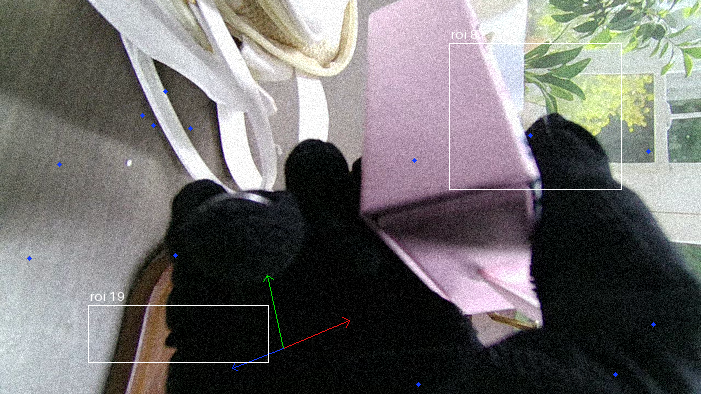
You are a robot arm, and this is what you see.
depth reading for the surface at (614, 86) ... 568 millimetres
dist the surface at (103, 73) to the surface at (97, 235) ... 79 millimetres
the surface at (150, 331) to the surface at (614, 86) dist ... 783 millimetres
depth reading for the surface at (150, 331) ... 161 millimetres
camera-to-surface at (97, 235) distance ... 145 millimetres
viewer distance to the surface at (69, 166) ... 133 millimetres
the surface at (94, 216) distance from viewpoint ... 144 millimetres
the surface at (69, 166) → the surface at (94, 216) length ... 26 millimetres
